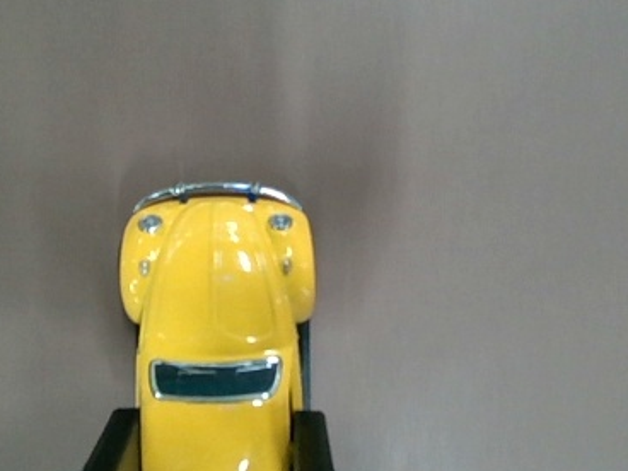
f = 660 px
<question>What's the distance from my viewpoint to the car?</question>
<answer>That's 5.7 inches.</answer>
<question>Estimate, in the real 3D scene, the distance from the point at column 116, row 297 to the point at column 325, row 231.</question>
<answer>About 2.3 inches apart.</answer>
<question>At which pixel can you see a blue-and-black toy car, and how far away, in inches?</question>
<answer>The camera can't see the blue-and-black toy car from here.</answer>
